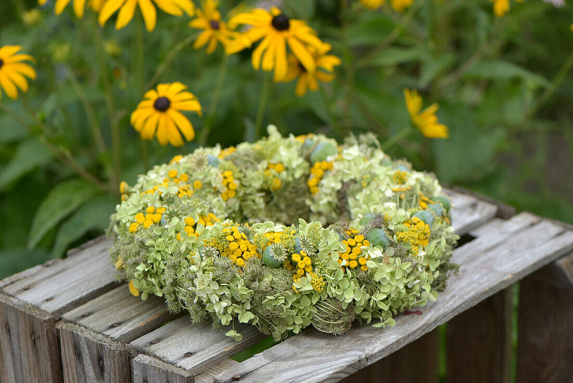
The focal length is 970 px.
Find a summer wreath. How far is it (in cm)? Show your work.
Location: (286, 234)
Edge pixels: (109, 232), (456, 237)
Size in pixels = √((456 − 109)² + (237 − 232)²) = 347 px
Real size ≈ 30.5 cm
Depth = focal length × real size ÷ size in pixels = 970 × 30.5 ÷ 347 = 85.3 cm
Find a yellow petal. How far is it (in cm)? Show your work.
Location: (281, 61)
Edge pixels: (279, 81), (282, 38)
Size in pixels = √((282 − 279)² + (81 − 38)²) = 43 px
Real size ≈ 4.6 cm
Depth = focal length × real size ÷ size in pixels = 970 × 4.6 ÷ 43 = 103.8 cm
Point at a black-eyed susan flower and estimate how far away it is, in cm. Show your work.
Location: (275, 40)
Edge pixels: (228, 24), (327, 49)
Size in pixels = √((327 − 228)² + (49 − 24)²) = 102 px
Real size ≈ 10.9 cm
Depth = focal length × real size ÷ size in pixels = 970 × 10.9 ÷ 102 = 103.7 cm
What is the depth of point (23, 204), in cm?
131.4
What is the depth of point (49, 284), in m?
0.913
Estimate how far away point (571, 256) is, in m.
1.017
